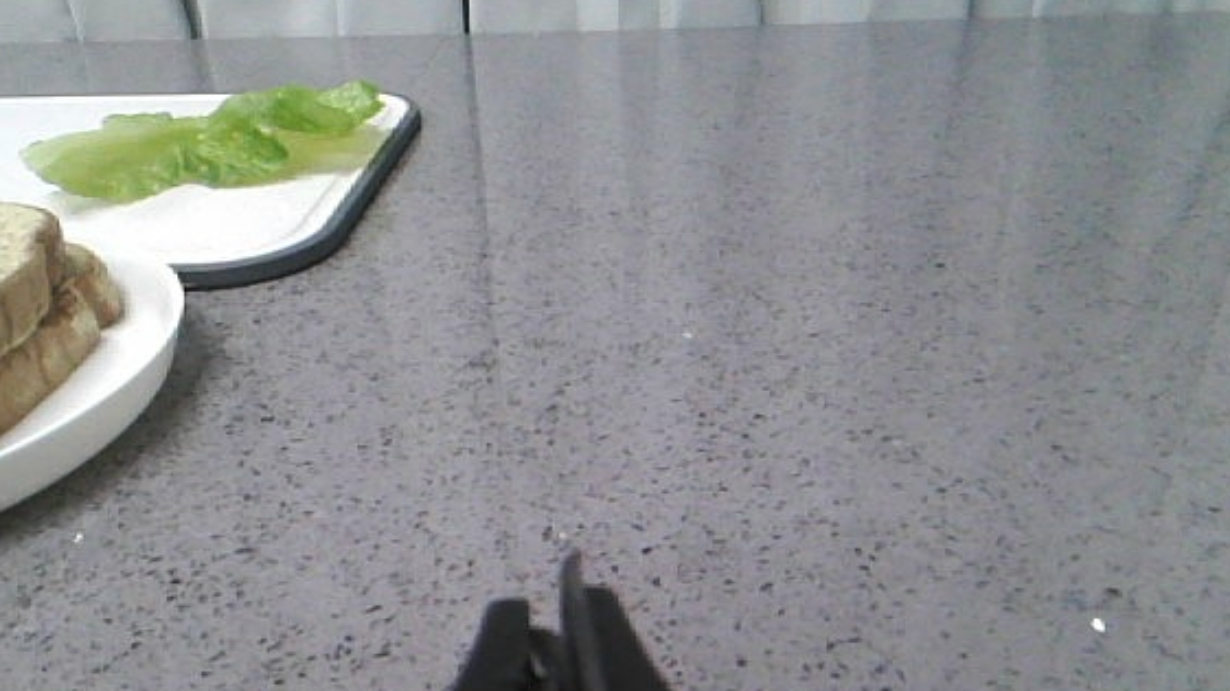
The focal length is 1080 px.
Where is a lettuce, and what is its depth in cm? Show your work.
Location: (286, 132)
Edges: (37, 174), (368, 118)
Apparent size = sqrt((368 - 37)**2 + (174 - 118)**2) = 336 px
Physical size ~ 13.6 cm
Depth = focal length * physical size / apparent size = 1080 * 13.6 / 336 = 43.7 cm
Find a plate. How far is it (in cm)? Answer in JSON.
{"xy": [115, 384], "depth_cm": 28.1}
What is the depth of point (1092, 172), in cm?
45.1
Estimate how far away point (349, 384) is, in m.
0.32
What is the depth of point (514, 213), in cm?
43.8
